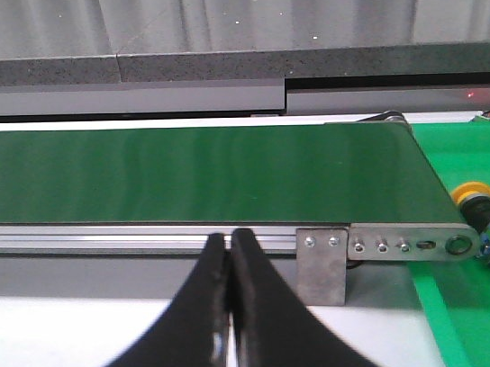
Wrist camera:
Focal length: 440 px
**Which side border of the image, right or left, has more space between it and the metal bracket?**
left

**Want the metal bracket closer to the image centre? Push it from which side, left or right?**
right

